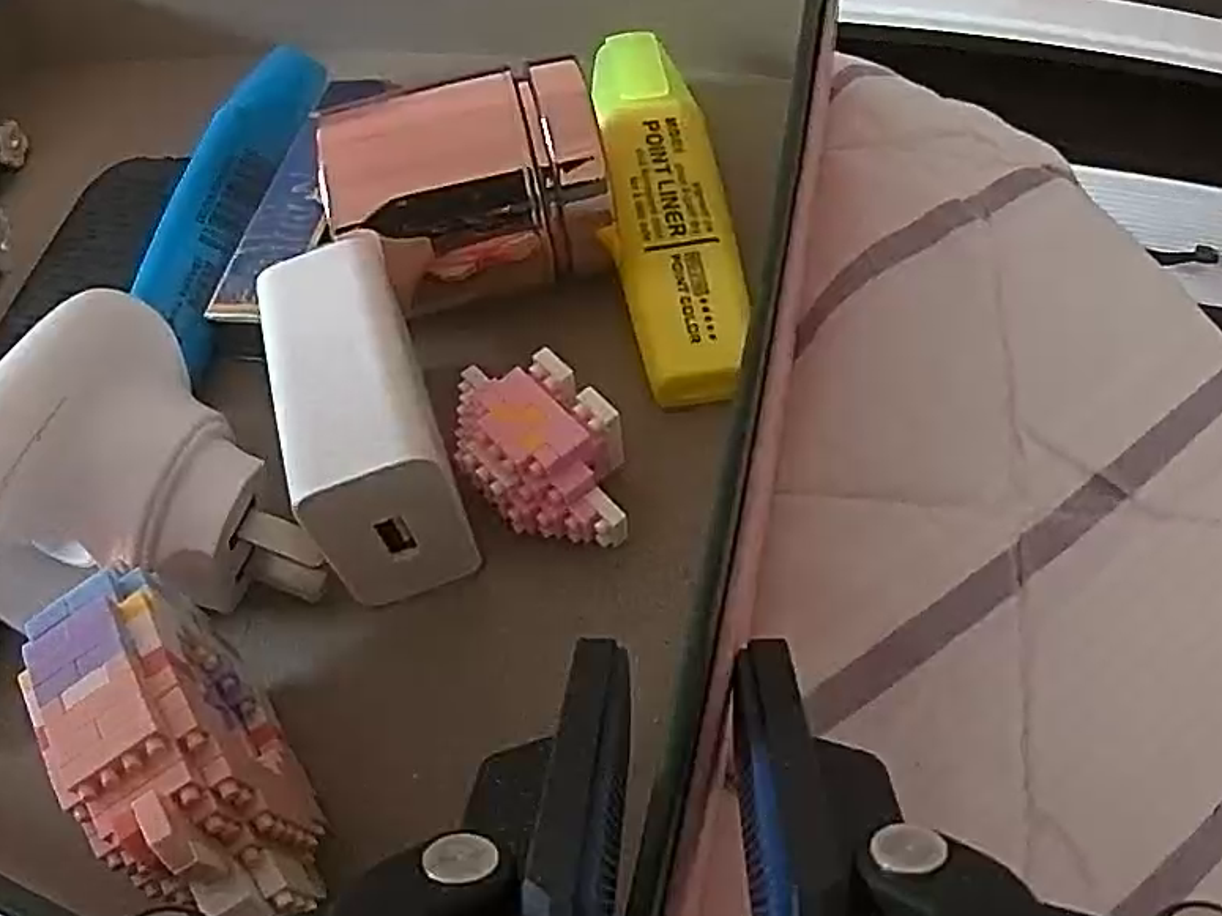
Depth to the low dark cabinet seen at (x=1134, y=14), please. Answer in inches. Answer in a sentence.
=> In this image, the depth of the low dark cabinet seen at (x=1134, y=14) is roughly 31.6 inches.
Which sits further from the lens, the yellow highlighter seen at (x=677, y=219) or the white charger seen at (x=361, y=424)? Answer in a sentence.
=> Comparing the yellow highlighter seen at (x=677, y=219) and the white charger seen at (x=361, y=424), the more distant object is the yellow highlighter.
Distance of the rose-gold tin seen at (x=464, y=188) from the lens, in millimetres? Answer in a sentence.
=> In camera coordinates, the rose-gold tin seen at (x=464, y=188) has a depth of 168 millimetres.
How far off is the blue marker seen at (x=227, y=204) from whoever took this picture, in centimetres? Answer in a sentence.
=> Looking through the camera, the blue marker seen at (x=227, y=204) is about 20.0 centimetres away.
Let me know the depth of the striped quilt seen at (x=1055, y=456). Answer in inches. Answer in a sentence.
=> Seen from the camera, the striped quilt seen at (x=1055, y=456) lies at a depth of 6.8 inches.
